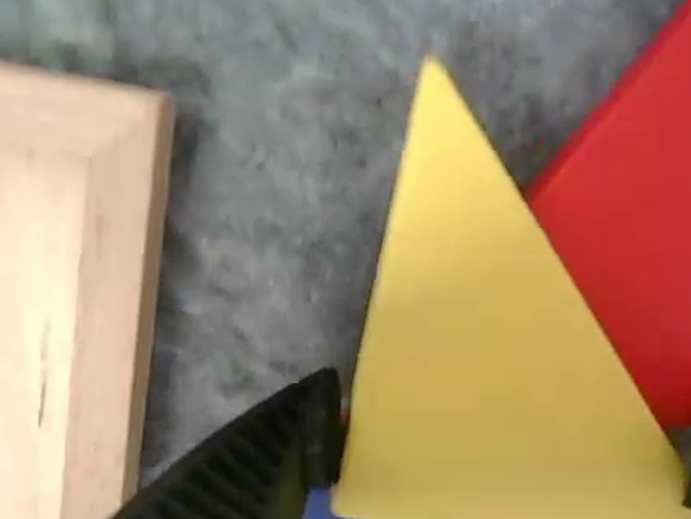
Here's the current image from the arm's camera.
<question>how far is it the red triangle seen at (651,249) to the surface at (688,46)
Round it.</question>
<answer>3 centimeters</answer>
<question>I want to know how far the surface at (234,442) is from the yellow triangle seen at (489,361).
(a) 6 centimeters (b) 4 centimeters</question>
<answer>(b)</answer>
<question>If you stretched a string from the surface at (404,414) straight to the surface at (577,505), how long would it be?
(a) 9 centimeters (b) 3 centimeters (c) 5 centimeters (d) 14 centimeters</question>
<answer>(b)</answer>
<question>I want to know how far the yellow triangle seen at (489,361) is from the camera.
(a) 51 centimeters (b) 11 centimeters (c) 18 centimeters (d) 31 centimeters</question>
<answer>(b)</answer>
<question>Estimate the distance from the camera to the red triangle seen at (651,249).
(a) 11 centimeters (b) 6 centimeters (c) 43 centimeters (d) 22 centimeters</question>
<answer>(a)</answer>
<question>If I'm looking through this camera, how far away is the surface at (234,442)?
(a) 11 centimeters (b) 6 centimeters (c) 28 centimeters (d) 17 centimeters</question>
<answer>(a)</answer>
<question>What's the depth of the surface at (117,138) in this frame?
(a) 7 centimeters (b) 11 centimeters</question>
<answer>(b)</answer>
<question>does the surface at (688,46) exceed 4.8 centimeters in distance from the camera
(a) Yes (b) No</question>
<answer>(a)</answer>
